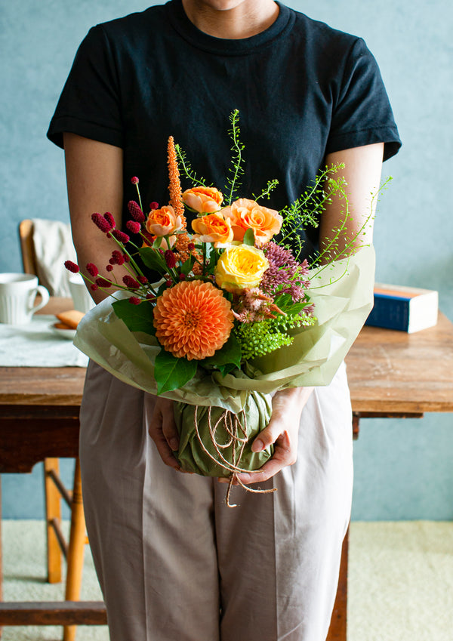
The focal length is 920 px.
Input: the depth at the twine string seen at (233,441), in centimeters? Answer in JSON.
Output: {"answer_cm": 117.8}
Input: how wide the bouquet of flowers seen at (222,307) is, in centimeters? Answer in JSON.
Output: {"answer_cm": 36.3}
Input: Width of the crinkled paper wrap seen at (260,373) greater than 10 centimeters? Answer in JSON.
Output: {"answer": true}
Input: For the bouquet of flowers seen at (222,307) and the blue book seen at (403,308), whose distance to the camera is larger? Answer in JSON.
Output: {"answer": "blue book"}
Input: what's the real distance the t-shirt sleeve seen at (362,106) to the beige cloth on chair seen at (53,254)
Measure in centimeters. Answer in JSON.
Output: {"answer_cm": 119.4}
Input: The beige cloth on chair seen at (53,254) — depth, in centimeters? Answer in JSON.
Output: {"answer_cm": 233.7}
